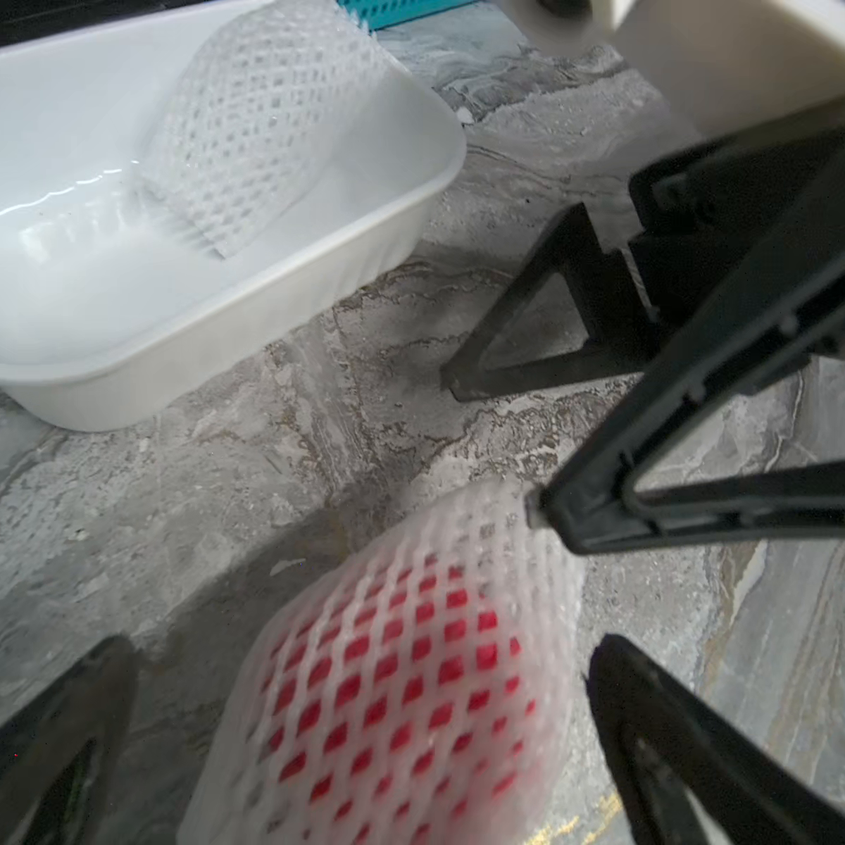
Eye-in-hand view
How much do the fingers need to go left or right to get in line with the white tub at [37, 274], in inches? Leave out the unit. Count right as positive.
-6.3
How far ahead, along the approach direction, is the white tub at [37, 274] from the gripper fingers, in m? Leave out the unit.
0.169
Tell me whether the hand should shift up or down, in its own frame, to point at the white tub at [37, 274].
up
